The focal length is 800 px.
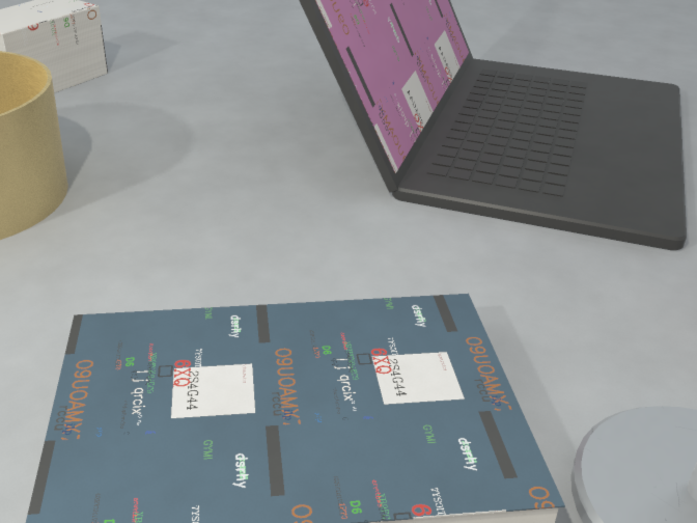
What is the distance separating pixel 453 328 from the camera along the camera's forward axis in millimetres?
482

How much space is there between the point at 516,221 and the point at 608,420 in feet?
0.754

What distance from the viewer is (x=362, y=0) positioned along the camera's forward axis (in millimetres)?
673

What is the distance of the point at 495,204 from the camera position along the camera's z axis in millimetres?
633

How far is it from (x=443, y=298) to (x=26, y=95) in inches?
15.91

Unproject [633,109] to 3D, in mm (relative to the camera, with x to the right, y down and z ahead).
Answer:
(280, -150, 801)

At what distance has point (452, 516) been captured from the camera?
370mm

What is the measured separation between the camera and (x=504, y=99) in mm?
814

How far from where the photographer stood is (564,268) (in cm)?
58.3

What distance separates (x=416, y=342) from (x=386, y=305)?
39 millimetres

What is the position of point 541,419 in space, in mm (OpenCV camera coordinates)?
(109, 89, 454)

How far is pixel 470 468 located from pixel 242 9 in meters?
0.853

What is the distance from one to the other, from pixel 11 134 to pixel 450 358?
34.8cm

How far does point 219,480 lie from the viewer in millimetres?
377

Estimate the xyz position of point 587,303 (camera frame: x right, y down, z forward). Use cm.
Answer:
(16.1, 2.8, 54.8)

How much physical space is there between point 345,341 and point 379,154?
0.716 ft

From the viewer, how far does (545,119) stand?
77.1 cm

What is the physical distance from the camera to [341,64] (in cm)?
61.2
